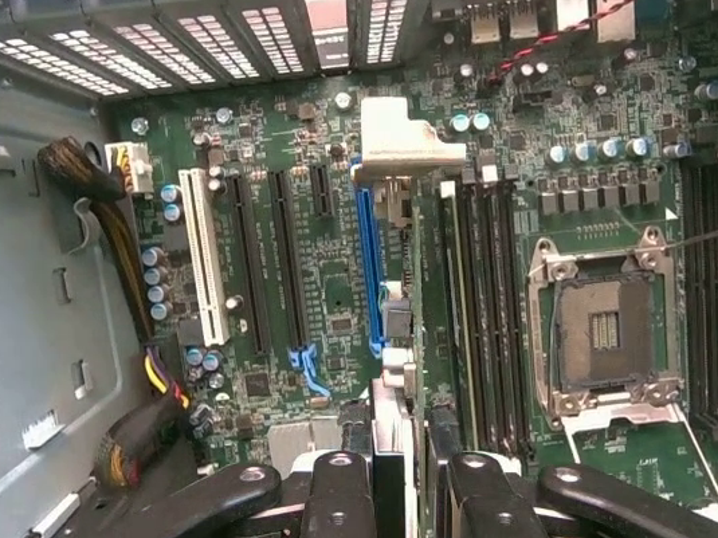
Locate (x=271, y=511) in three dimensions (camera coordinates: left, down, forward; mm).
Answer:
(16, 44, 96)

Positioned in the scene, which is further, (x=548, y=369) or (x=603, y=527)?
(x=548, y=369)

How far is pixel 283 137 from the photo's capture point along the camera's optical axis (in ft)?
0.853

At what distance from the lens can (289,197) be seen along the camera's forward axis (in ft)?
0.846

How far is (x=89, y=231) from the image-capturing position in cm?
21.8

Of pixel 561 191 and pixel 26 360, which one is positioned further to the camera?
pixel 561 191

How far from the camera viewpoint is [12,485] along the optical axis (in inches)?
6.64

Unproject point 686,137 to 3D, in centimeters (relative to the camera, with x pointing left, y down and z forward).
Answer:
(-16.4, -6.6, 26.0)

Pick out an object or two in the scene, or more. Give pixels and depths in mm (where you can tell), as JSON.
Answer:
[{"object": "motherboard", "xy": [277, 140], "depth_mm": 260}, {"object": "empty processor socket", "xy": [604, 328], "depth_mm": 270}, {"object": "gpu", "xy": [397, 341]}]

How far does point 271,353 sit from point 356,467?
17.4cm

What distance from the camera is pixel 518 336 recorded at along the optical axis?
268 mm

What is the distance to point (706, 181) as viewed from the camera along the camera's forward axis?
0.845 ft

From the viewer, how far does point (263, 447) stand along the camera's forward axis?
11.03 inches

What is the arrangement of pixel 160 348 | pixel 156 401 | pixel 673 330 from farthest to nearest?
pixel 673 330 > pixel 160 348 > pixel 156 401

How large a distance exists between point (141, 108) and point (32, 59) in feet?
0.252

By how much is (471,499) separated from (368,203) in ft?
0.593

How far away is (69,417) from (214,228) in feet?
0.347

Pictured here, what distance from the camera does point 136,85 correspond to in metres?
0.235
